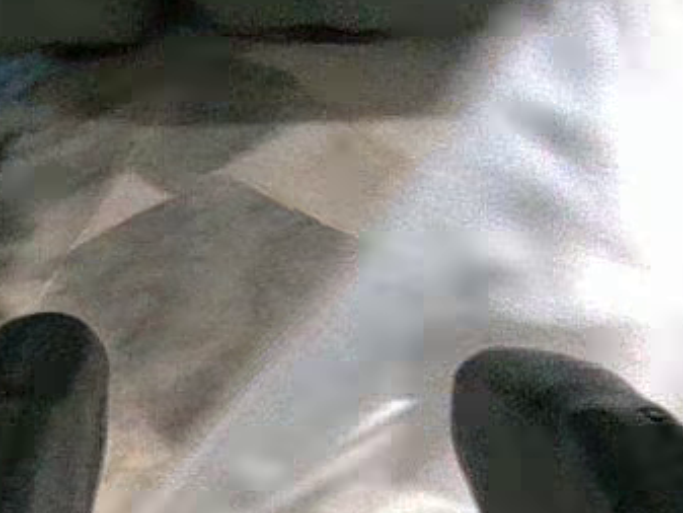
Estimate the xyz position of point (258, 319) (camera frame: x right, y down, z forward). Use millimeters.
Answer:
(-93, 69, 883)

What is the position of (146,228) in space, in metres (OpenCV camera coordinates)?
(-0.239, -0.034, 0.979)

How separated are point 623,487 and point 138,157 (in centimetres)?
102.9

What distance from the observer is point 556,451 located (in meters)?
0.076

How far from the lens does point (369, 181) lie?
942 mm

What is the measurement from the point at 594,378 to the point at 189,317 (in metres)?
0.843

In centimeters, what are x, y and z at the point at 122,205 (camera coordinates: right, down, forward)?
(-27.7, -6.3, 100.7)

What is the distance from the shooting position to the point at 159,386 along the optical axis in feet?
2.846

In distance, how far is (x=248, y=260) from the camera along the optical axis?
922 millimetres

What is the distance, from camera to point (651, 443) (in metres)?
0.071

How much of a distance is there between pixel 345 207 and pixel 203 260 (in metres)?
0.173

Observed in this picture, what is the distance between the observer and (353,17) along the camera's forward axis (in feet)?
3.227

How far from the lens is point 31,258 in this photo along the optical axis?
0.999 meters

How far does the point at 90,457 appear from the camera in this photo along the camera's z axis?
0.088 m

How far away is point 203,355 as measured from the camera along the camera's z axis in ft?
2.868
